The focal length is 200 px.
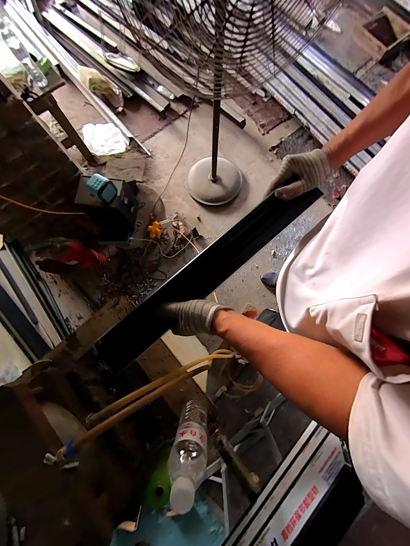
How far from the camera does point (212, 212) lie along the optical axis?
4.832 feet

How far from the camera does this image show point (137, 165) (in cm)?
158.1

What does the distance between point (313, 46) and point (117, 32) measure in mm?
1626

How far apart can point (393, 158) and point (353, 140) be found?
0.827ft

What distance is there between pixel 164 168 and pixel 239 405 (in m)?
1.744

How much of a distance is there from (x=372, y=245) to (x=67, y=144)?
1.864 meters

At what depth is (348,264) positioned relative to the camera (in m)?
0.250

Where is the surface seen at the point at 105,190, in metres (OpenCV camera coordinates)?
(-0.407, -0.333, 0.819)

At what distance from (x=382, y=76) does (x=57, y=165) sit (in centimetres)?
272.2

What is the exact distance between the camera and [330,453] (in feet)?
1.097

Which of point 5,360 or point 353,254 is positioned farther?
point 5,360

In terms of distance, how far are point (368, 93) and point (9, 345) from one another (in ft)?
11.108

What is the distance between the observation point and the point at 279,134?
5.372 ft

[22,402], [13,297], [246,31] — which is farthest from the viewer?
[13,297]

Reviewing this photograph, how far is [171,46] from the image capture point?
1.750 meters

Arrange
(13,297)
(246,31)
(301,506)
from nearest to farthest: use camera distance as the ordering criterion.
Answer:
(301,506) → (246,31) → (13,297)

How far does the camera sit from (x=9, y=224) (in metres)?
0.962

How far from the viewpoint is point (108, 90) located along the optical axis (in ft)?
5.564

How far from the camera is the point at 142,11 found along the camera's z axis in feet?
4.561

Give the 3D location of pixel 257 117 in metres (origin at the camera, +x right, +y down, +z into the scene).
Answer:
(0.439, -1.304, 1.691)

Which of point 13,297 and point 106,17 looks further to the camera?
point 106,17

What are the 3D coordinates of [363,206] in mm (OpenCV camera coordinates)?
(178, -73, 221)

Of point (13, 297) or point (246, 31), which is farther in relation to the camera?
point (13, 297)
